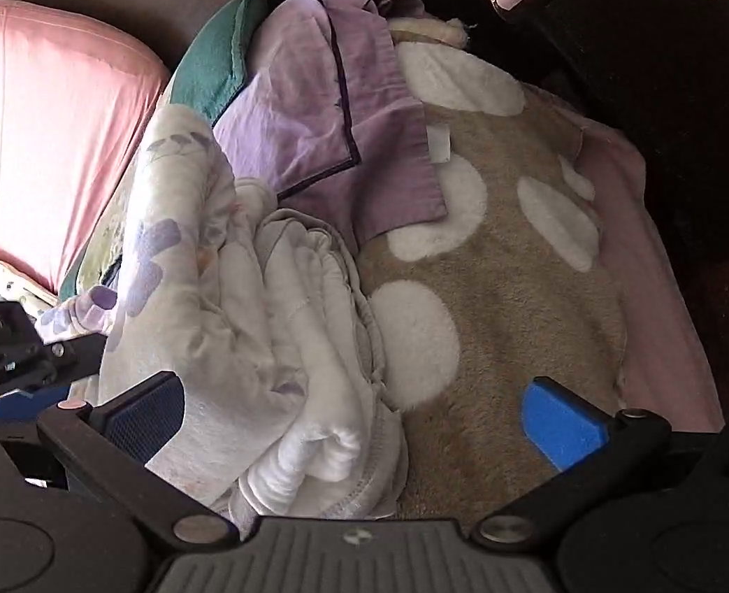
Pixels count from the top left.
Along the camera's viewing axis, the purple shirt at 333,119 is 28.2 cm out.
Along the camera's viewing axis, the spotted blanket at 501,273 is 22.5 cm out.
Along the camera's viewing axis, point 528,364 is 20.3 cm out.
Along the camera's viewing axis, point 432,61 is 30.8 cm out.
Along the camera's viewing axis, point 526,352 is 20.5 cm out.
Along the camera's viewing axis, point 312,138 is 27.9 cm out.
